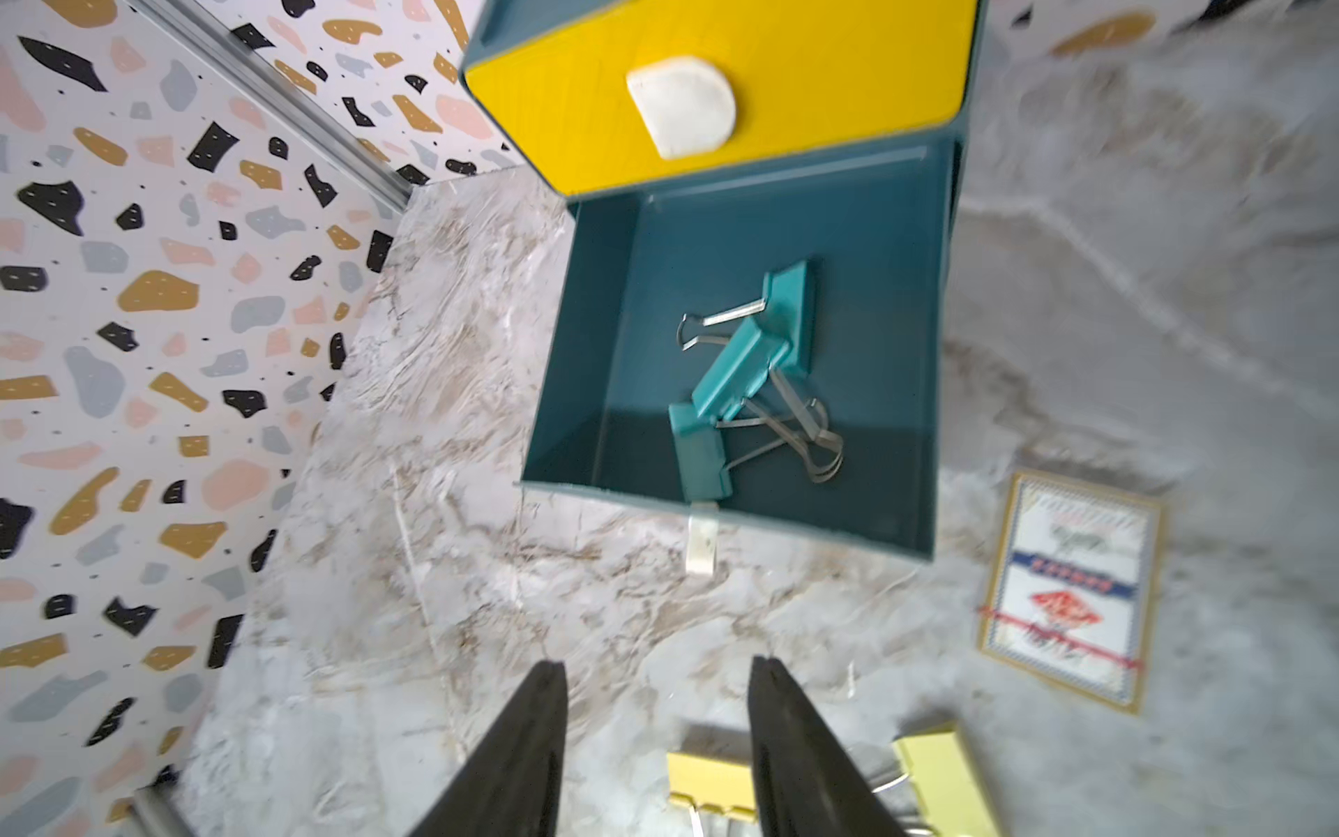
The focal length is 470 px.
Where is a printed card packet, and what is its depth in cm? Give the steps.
Pixel: (1072, 588)
Endpoints: (1056, 683), (1100, 486)
Span in the image = √((1100 - 1056)² + (683 - 486)²) = 202 px
Physical span ≈ 8.8 cm
Depth = focal length × physical span / span in the image = 470 × 8.8 / 202 = 20.5 cm
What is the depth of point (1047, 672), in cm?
21.3
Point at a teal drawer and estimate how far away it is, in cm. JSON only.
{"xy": [870, 327], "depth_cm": 23.8}
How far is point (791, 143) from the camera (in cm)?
19.2
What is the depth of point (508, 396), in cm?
44.4
